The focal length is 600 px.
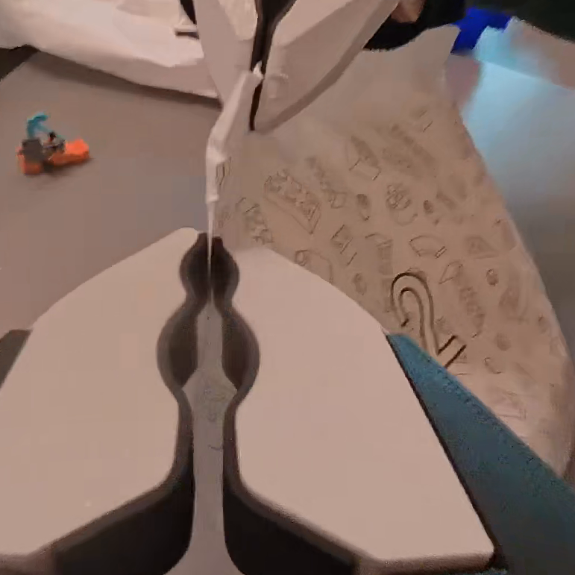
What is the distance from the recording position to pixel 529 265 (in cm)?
27.5

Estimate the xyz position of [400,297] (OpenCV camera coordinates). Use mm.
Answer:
(39, 4, 226)

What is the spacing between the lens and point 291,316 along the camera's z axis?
0.100m

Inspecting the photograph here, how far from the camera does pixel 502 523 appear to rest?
0.234 ft

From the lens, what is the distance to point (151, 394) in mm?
82

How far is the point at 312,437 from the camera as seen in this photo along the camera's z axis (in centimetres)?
7.9

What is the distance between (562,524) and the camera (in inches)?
2.84

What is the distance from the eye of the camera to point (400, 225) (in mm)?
223

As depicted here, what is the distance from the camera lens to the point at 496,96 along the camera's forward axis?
558mm
